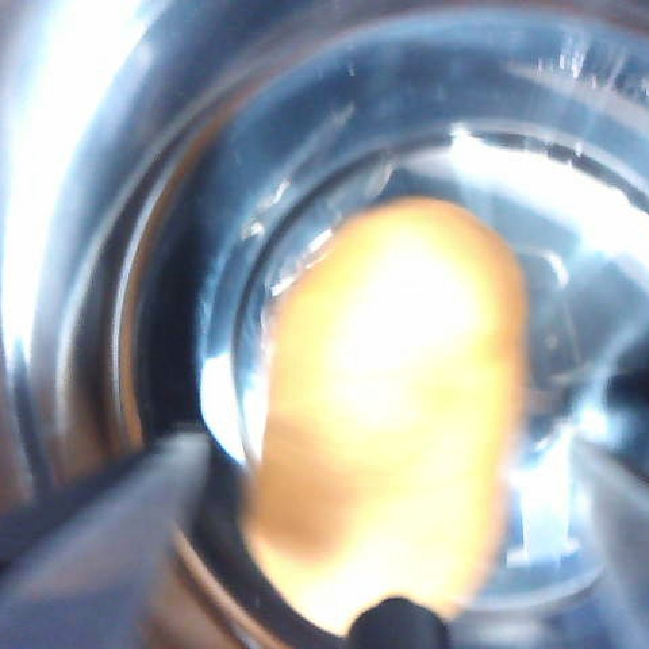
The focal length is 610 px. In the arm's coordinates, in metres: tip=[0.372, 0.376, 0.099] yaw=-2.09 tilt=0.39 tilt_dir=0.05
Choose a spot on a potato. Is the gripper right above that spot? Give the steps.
Potato: at (387, 406)
Where the gripper would land: (388, 440)
Gap right in the picture ≈ 0.003 m
Gap up in the picture ≈ 0.011 m
Picture right, in the arm's axes = (cos(yaw), sin(yaw)) = (cos(-2.09), sin(-2.09)) = (-0.496, -0.868)
Picture up, in the arm's axes = (-sin(yaw), cos(yaw)) = (0.868, -0.496)
Move = gap right × picture right + gap up × picture up = 0.003 × (-0.496, -0.868) + 0.011 × (0.868, -0.496) = (0.008, -0.008) m
New position = tip + move = (0.372, 0.376) + (0.008, -0.008) = (0.380, 0.368) m
Length of the move = √(0.008² + (-0.008)²) = 0.011 m
Lined up (within 0.02 m)? 0.011 < 0.02, so yes
